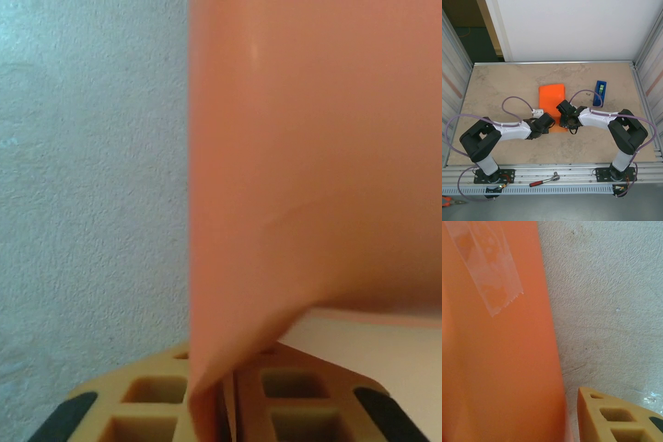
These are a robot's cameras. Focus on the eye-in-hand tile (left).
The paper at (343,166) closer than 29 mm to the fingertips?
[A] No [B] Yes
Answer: [A]
